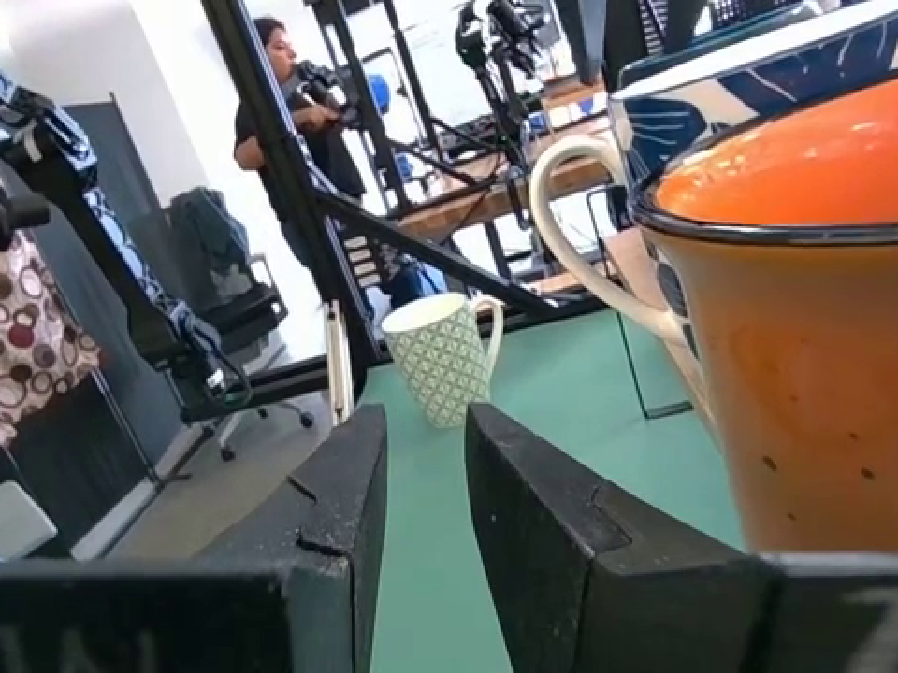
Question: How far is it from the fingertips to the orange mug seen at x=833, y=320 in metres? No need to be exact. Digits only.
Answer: 0.06

